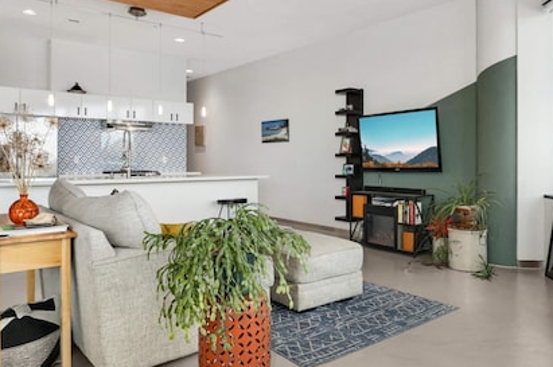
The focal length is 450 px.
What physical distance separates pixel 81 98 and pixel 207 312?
5.94 meters

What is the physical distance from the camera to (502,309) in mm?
3408

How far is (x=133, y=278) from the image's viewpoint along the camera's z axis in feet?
7.77

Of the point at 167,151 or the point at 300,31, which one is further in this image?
the point at 167,151

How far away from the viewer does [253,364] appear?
6.90 feet

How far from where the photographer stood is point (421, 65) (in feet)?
18.2

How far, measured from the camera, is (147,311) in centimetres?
242

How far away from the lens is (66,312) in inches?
96.2

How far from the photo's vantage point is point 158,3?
4.53m

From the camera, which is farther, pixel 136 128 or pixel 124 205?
pixel 136 128

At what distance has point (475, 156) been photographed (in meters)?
5.08

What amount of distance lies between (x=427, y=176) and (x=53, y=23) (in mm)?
5427

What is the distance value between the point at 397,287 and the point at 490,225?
1449 mm

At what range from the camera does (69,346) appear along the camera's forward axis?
8.08 ft

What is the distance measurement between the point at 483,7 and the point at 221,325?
4.42m

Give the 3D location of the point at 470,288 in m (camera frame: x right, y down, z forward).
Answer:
(1.71, 0.92, 3.98)

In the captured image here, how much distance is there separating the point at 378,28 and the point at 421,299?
385 centimetres

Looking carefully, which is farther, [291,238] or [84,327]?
[84,327]

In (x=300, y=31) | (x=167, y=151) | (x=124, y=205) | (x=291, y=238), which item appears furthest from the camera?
(x=167, y=151)

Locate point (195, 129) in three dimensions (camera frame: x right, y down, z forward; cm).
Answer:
(-181, -123, 1028)

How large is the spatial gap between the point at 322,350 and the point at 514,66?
3.53 metres

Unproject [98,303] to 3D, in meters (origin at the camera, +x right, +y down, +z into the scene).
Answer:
(-0.87, 0.58, 2.29)

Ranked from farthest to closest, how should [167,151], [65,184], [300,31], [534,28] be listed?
1. [167,151]
2. [300,31]
3. [534,28]
4. [65,184]
